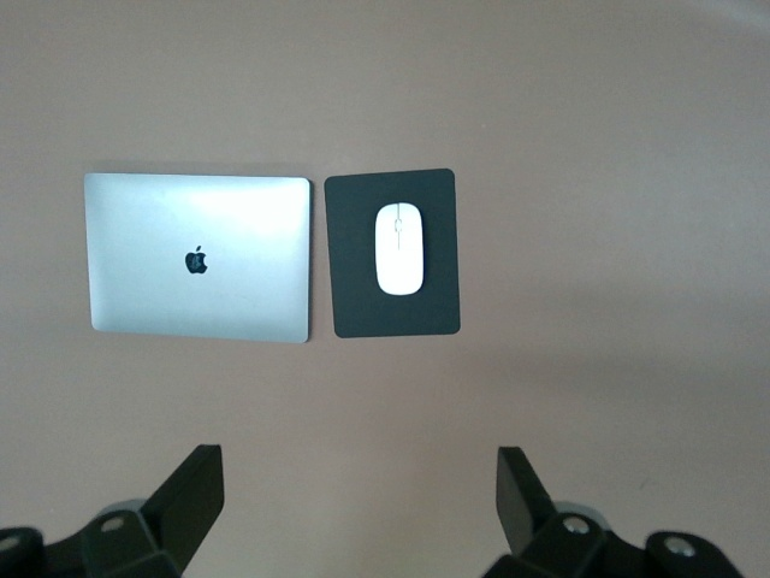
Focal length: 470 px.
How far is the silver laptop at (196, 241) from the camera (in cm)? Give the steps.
Real size ≈ 21.0 cm
Edge pixels: (194, 335), (198, 176)
Size in the image = sqrt((198 - 194)^2 + (335 - 176)^2) = 159 px
Distance = focal length * real size / size in the image = 470 * 21.0 / 159 = 62.1 cm
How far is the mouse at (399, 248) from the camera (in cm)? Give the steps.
Real size ≈ 11.5 cm
Edge pixels: (399, 202), (399, 295)
Size in the image = 295 - 202 = 93 px
Distance = focal length * real size / size in the image = 470 * 11.5 / 93 = 58.1 cm
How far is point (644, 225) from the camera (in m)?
0.567
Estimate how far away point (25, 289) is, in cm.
64.5
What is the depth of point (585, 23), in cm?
54.2
